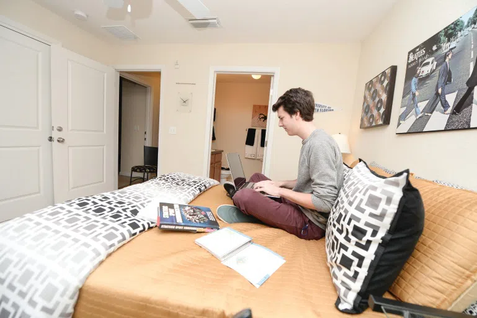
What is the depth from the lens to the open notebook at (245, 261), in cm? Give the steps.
Edge pixels: (209, 232), (271, 276)
Physical size across the view: about 30.5 cm
Size in the image = sqrt((271 - 209)^2 + (276 - 232)^2) = 76 px
Focal length: about 190 px
Depth = focal length * physical size / size in the image = 190 * 30.5 / 76 = 76.2 cm
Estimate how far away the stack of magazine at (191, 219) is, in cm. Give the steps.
Edge pixels: (157, 219), (218, 224)
Physical size across the view: about 31.3 cm
Size in the image = sqrt((218 - 157)^2 + (224 - 219)^2) = 61 px
Depth = focal length * physical size / size in the image = 190 * 31.3 / 61 = 97.5 cm
